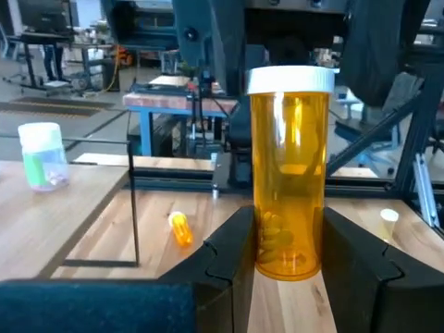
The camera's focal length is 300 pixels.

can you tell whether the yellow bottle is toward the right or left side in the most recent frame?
Right
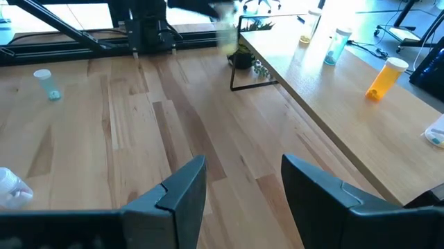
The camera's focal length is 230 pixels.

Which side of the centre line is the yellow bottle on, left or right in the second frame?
Right
